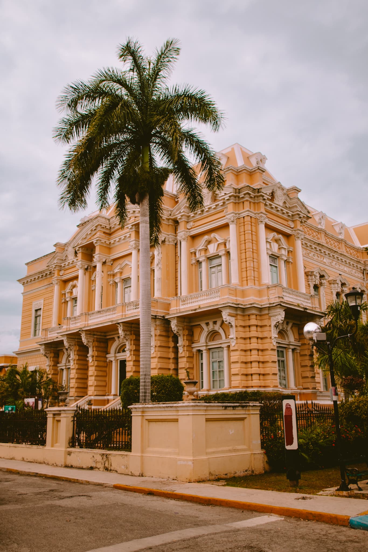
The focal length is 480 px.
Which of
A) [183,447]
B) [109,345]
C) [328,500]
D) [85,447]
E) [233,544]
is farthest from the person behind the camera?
[109,345]

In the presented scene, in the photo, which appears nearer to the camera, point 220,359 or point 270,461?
point 270,461

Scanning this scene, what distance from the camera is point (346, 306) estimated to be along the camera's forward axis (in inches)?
700

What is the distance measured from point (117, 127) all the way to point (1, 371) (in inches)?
1327

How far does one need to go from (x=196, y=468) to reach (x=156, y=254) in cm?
1712

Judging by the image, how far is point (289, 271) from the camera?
26000 mm

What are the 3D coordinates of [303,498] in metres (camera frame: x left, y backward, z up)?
(-2.10, -8.54, -3.93)

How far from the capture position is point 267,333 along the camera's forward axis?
72.8 ft

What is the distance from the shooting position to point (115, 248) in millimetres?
30594

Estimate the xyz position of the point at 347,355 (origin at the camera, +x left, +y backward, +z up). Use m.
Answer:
(-5.55, -16.39, -2.69)

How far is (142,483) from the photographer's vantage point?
10.7 m

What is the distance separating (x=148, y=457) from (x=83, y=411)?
3871 mm

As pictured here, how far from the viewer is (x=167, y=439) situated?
459 inches

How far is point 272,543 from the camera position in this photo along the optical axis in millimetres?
6012

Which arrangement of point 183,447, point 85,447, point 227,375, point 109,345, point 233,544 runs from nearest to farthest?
point 233,544 → point 183,447 → point 85,447 → point 227,375 → point 109,345

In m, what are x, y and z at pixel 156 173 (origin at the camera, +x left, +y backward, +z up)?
(0.98, -17.27, 3.66)

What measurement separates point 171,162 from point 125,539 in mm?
13575

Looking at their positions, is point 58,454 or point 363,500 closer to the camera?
point 363,500

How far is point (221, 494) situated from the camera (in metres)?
9.14

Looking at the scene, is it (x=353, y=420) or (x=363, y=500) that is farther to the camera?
(x=353, y=420)

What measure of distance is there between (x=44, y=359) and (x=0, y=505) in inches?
1085

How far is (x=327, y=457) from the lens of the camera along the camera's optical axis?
44.2ft

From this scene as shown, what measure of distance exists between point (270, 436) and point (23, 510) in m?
6.76
